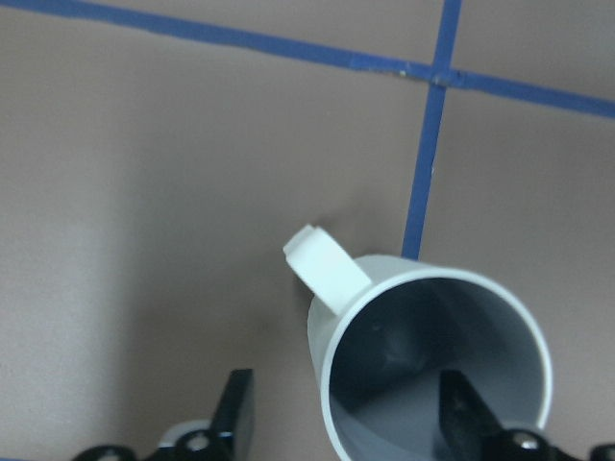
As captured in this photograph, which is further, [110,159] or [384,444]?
[110,159]

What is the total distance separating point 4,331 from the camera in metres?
0.23

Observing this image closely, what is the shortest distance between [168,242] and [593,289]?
24.3 centimetres

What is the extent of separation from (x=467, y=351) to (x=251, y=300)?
4.40 inches

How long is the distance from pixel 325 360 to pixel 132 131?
0.16m

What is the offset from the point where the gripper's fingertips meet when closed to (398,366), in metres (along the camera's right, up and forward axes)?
(0.035, -0.014, 0.077)

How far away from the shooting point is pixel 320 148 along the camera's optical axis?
0.791 ft

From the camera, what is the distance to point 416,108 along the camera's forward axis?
0.803 ft

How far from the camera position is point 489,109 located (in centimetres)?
24.9

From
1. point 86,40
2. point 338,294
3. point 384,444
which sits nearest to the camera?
point 338,294

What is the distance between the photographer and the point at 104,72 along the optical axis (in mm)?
229

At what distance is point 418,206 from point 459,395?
13.2 cm

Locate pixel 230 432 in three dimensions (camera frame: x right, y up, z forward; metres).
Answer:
(-0.021, -0.052, 0.114)

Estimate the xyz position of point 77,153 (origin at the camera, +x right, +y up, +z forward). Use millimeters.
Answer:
(-120, 41, 230)

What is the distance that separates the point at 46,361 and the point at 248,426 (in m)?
0.15

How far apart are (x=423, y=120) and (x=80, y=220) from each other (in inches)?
7.50

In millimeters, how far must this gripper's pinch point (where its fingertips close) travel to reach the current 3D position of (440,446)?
53

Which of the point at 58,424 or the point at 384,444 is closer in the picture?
the point at 384,444

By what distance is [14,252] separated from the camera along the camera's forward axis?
229 mm

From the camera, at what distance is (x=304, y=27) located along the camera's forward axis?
0.24m

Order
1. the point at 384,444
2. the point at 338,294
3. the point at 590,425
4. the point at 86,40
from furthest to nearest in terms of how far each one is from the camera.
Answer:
1. the point at 590,425
2. the point at 86,40
3. the point at 384,444
4. the point at 338,294

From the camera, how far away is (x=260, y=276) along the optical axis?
9.50 inches

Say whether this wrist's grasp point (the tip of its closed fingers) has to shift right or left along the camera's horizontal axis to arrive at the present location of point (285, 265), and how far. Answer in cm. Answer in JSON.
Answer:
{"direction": "left", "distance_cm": 2.6}

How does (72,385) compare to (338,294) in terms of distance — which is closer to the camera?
(338,294)

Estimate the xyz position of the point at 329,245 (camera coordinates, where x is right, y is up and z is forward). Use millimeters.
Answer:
(7, -5, 162)

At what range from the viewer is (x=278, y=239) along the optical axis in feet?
0.79

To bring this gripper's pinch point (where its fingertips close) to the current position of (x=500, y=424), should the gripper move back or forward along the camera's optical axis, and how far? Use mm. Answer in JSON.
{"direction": "back", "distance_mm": 45}
